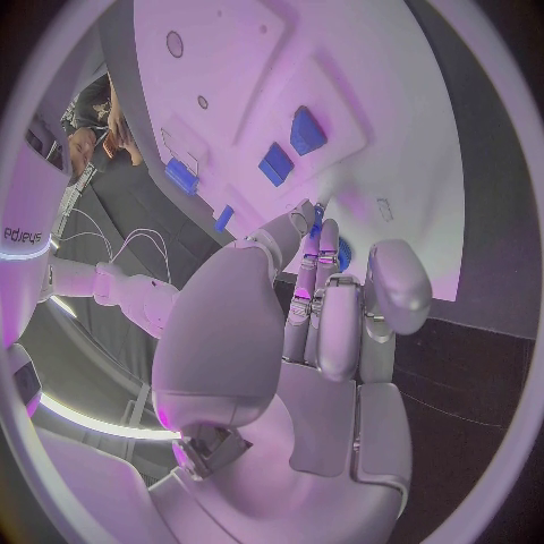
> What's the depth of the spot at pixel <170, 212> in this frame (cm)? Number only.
109.5
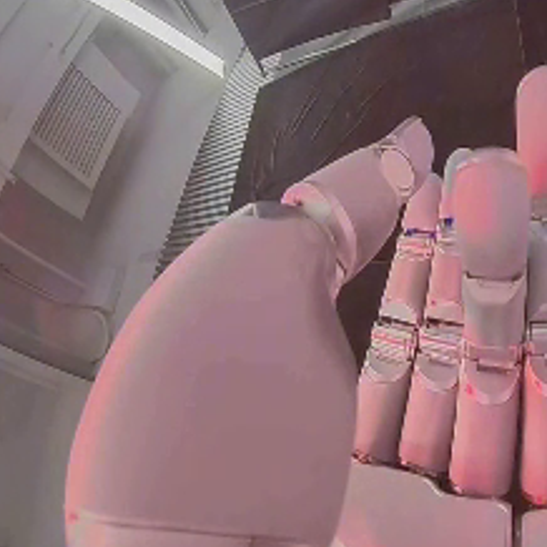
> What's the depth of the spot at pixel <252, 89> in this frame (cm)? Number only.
143.6
